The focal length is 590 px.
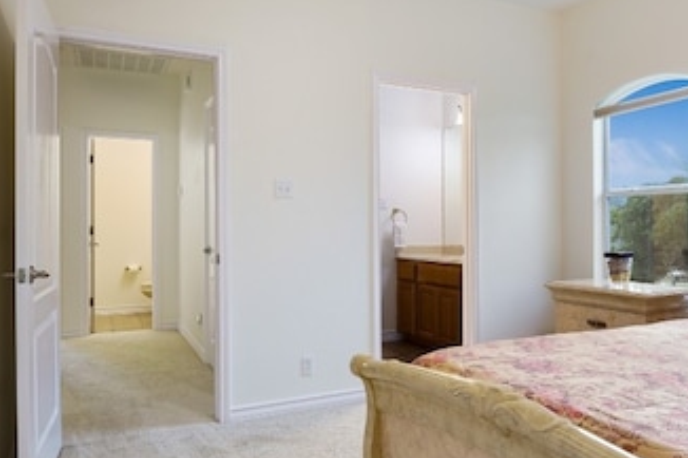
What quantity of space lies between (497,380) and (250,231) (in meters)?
2.10

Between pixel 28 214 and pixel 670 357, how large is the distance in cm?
239

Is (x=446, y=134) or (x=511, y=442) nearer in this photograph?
(x=511, y=442)

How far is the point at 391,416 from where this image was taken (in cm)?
223

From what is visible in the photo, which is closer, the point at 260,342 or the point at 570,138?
the point at 260,342

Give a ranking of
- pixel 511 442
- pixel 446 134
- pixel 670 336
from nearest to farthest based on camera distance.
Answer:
pixel 511 442, pixel 670 336, pixel 446 134

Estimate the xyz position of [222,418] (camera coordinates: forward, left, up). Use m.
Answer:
(3.45, 0.67, -1.07)

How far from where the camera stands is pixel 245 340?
3535 mm

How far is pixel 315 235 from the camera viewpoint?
3.73 metres

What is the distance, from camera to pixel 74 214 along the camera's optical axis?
628 centimetres

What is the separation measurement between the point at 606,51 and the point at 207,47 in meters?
2.77

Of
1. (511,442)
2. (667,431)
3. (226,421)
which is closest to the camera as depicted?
(667,431)

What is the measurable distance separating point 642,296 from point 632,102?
60.6 inches

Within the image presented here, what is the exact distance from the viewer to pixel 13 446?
9.65ft

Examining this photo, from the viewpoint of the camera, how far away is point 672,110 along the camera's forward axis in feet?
12.3

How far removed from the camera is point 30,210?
7.78ft

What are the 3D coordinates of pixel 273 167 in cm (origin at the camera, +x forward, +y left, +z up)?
(361, 41, 38)

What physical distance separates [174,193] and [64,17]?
11.9ft

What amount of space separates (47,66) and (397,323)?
3711mm

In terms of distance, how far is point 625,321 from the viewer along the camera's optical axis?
10.8ft

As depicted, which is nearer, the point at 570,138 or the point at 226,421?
the point at 226,421

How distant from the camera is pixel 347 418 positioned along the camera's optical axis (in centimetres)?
347

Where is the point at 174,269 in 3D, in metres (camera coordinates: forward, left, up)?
(6.70, 1.83, -0.43)
